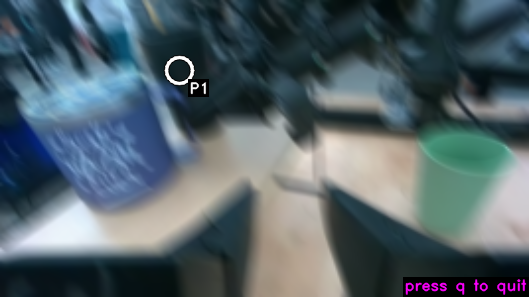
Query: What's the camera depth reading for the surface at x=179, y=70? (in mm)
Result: 301 mm
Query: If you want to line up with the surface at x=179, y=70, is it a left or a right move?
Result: left
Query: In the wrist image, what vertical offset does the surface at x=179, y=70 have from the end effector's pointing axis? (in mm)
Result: up 38 mm
